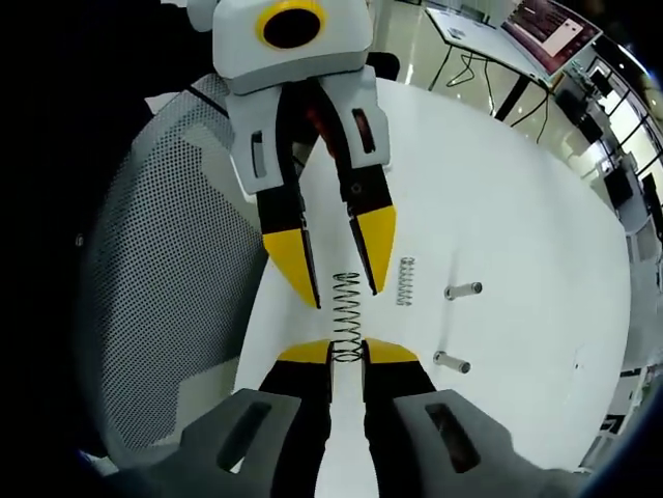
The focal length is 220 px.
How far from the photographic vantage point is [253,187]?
0.10m

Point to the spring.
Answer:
(347,311)

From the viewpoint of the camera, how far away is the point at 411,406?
0.166 feet

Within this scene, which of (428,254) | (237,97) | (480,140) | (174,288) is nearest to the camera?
(237,97)

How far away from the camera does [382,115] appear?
9.7cm

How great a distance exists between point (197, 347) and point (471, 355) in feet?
1.07

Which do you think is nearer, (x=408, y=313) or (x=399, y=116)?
(x=408, y=313)

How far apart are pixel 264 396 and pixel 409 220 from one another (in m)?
0.24

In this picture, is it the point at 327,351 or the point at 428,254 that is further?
the point at 428,254

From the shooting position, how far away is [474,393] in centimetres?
19.0

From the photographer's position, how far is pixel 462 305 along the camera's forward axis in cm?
22.6

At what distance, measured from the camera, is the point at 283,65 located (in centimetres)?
7.2

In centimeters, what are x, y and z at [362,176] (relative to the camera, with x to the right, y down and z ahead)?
(1.1, -3.5, 10.7)

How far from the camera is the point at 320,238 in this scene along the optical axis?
0.818 feet

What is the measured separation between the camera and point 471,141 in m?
0.30

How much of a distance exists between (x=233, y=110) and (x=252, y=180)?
0.04 m

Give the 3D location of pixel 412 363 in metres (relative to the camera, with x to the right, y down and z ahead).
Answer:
(0.030, 0.048, 0.078)

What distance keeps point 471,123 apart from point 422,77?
1.77 meters
